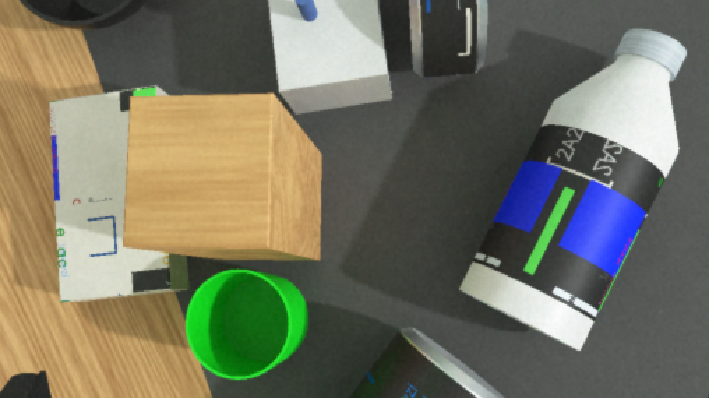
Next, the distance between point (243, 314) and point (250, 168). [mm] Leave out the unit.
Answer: 150
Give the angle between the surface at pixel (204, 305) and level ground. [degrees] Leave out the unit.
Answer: 89
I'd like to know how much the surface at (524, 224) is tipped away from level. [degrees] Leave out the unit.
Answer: 39
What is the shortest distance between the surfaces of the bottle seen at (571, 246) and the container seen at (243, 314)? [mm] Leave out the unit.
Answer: 80
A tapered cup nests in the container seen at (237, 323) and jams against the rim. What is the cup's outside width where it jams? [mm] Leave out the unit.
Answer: 49
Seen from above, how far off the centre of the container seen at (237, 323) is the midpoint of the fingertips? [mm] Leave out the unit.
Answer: 80
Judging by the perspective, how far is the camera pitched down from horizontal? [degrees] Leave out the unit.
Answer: 81
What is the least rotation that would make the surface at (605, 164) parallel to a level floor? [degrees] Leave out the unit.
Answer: 0
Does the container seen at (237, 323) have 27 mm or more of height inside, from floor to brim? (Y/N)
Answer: Y
